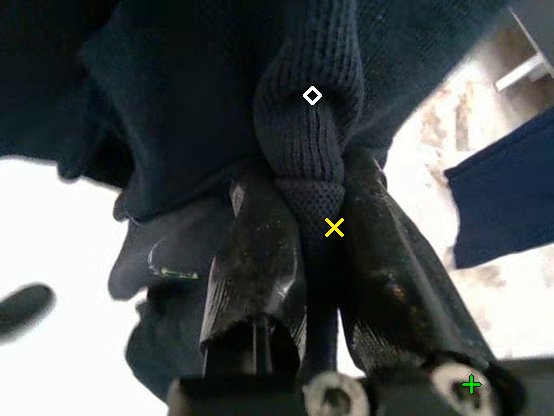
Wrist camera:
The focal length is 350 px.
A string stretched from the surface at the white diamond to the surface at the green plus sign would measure 58 millimetres.
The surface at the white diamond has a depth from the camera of 63 millimetres.
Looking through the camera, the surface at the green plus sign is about 62 millimetres away.
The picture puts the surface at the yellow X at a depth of 67 millimetres.
